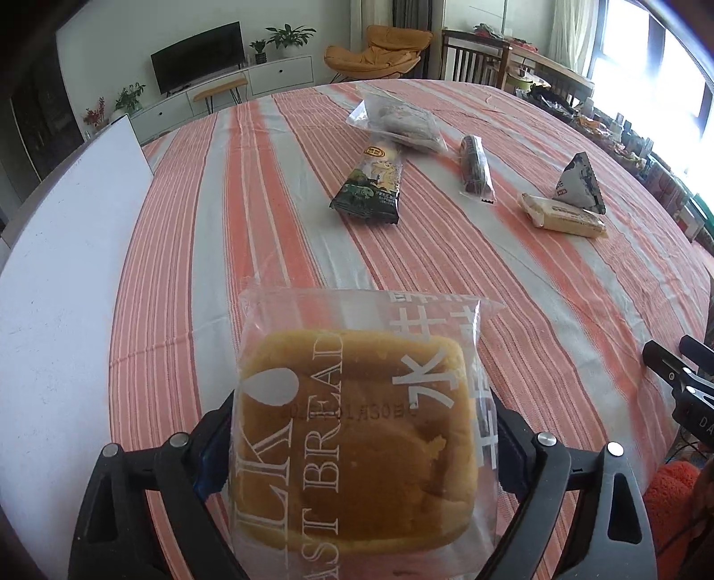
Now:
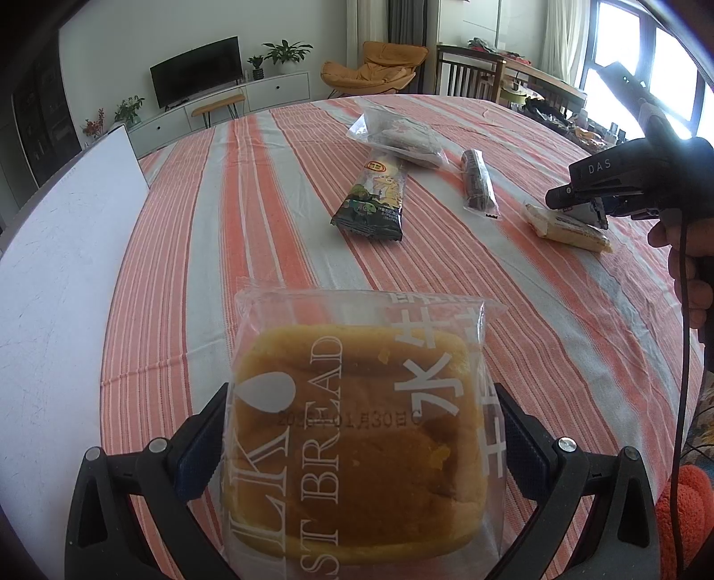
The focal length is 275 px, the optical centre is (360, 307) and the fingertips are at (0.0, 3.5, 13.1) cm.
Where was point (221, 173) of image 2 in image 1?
[224, 158]
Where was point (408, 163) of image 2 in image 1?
[406, 148]
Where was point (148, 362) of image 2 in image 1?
[156, 340]
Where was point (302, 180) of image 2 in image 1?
[303, 164]
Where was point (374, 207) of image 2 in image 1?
[372, 191]
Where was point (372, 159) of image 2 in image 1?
[372, 144]
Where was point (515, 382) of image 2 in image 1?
[503, 362]
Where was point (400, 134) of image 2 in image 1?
[399, 121]
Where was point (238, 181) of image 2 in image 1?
[241, 166]
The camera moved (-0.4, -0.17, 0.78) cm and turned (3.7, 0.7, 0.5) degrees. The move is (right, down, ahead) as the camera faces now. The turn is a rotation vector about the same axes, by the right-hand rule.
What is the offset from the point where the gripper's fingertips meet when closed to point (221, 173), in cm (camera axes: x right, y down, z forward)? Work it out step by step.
Same point in image 1: (224, 158)
Lens distortion: too large to triangulate
Estimated depth ≈ 24.2 cm
Right of the camera ≈ -14.9 cm
Down from the camera ≈ -14.3 cm
Offset = (right, down, depth) − fingertips = (-14.9, -14.3, 24.2) − (0.0, 3.5, 13.1) = (-14.9, -17.8, 11.1) cm
Is that point where the fingertips would close? no
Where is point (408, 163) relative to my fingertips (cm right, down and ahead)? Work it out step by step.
Same point in image 1: (406, 148)
Lens distortion: too large to triangulate
Estimated depth ≈ 23.3 cm
Right of the camera ≈ 4.5 cm
Down from the camera ≈ -13.7 cm
Offset = (right, down, depth) − fingertips = (4.5, -13.7, 23.3) − (0.0, 3.5, 13.1) = (4.5, -17.2, 10.2) cm
Is that point where the fingertips would close? no
